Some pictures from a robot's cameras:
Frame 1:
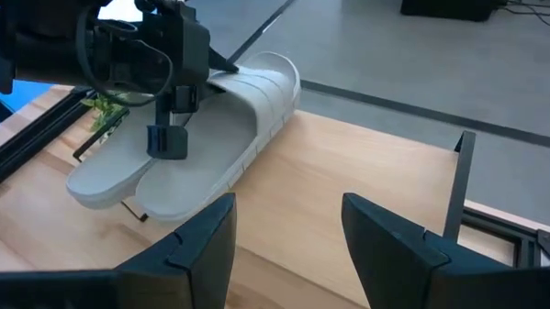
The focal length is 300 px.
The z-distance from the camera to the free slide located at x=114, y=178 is 0.325 m.
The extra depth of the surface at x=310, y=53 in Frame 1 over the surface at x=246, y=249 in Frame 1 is 1.959 m.
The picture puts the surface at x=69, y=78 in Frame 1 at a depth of 0.223 m.
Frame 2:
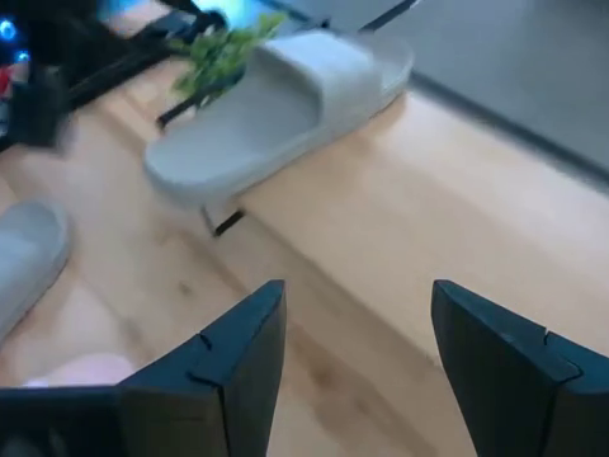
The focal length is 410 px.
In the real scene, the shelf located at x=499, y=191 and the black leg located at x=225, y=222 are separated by 0.311 m, point to point.
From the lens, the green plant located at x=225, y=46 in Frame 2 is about 0.466 m away.
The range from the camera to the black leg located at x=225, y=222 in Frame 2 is 0.506 m.
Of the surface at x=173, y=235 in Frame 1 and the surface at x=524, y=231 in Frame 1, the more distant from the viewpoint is the surface at x=524, y=231 in Frame 1.
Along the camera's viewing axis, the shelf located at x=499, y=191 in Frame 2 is 0.327 m out.
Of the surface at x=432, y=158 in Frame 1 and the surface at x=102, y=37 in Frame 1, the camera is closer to the surface at x=102, y=37 in Frame 1.
